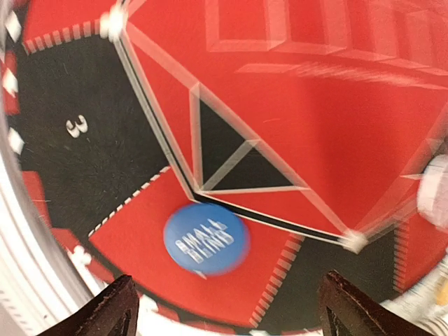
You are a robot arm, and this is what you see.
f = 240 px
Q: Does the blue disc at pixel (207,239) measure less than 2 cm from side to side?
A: no
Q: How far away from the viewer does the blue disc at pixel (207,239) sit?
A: ~137 mm
